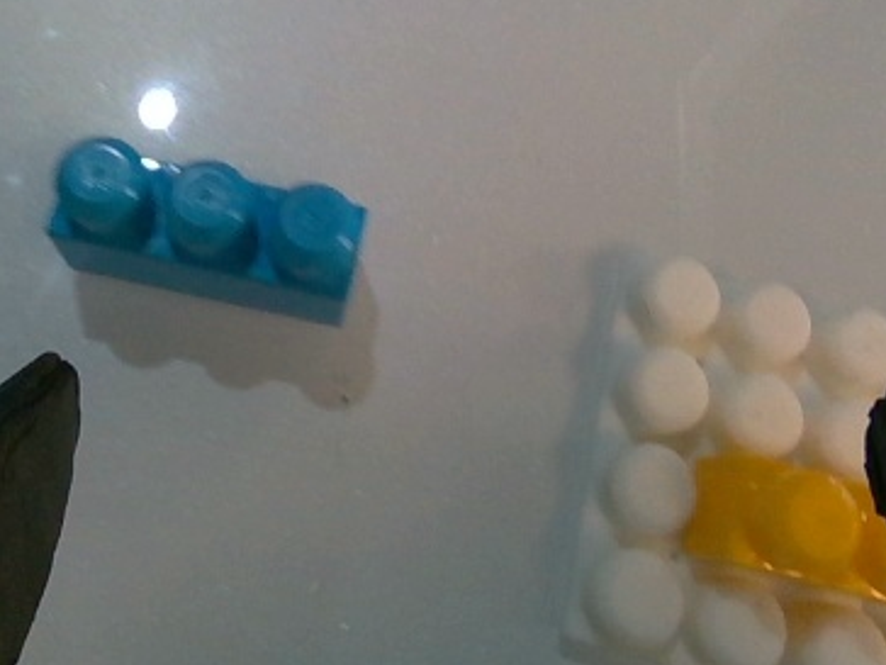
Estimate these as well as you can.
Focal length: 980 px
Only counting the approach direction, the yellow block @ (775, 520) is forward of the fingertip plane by 10.8 centimeters.
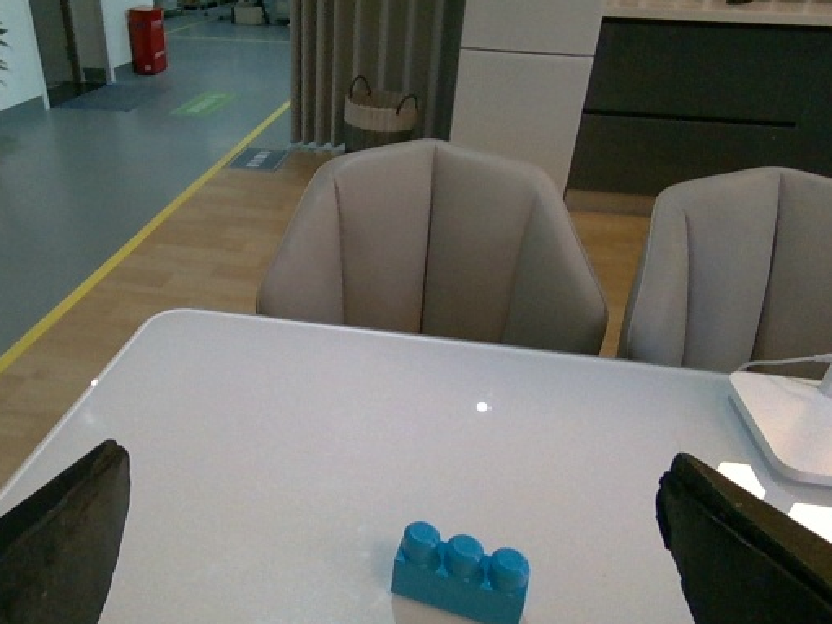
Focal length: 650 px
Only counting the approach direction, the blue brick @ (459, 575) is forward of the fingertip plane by 22.7 centimeters.
